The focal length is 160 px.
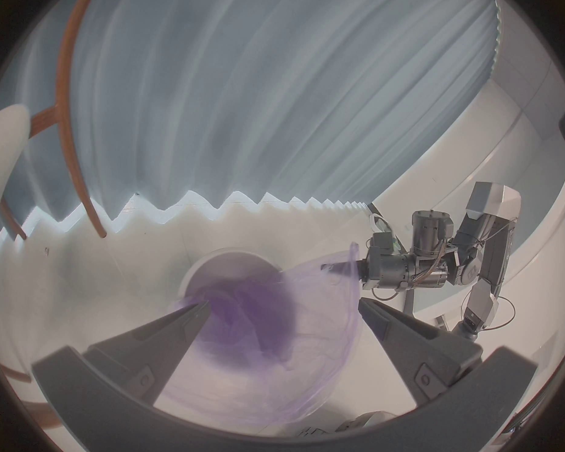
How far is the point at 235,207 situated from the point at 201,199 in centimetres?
15.5

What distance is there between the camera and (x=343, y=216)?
1.337m

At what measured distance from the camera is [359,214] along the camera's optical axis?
64.36 inches

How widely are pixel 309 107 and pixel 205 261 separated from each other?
0.584m

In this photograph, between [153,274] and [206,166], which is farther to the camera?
[206,166]

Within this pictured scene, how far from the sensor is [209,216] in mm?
595

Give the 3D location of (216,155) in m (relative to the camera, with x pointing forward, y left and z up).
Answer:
(0.469, 0.215, 0.233)

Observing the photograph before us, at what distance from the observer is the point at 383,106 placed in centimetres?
56.4

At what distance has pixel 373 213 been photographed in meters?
1.985

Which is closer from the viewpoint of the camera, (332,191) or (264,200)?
(264,200)

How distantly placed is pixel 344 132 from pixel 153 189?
77.7cm

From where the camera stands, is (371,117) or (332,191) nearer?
(371,117)

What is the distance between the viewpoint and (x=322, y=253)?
2.871ft

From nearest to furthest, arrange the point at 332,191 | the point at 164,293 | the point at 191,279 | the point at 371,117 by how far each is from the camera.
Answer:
the point at 191,279, the point at 164,293, the point at 371,117, the point at 332,191

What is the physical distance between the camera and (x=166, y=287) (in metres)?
0.367

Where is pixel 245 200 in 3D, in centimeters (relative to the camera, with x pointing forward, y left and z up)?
(77.1, 18.6, 12.7)

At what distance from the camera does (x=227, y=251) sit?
0.284m

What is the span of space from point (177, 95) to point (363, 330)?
1184 mm

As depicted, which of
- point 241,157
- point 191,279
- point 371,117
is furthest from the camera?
point 371,117

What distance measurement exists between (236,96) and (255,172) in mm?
326

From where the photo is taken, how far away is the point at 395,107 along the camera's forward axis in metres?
0.593

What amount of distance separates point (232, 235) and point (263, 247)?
5.77 inches

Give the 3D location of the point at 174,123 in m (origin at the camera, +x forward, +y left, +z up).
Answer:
(0.316, 0.281, 0.267)
